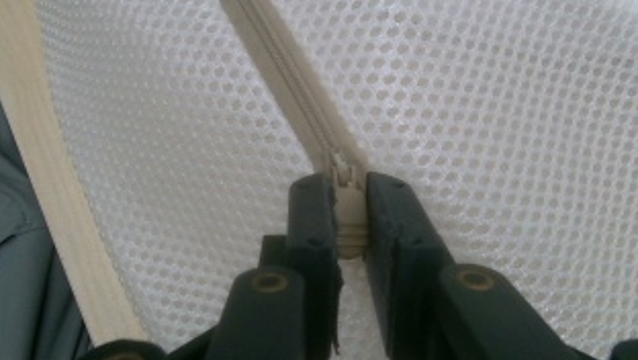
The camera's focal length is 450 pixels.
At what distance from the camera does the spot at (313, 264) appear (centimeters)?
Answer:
around 7.6 centimeters
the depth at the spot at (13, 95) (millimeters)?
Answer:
around 170 millimeters
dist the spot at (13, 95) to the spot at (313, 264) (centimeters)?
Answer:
around 16.0 centimeters
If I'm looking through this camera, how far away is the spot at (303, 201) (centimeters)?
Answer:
around 8.9 centimeters
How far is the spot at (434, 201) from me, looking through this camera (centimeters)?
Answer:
around 11.7 centimeters
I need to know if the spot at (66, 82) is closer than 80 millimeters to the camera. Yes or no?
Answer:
no
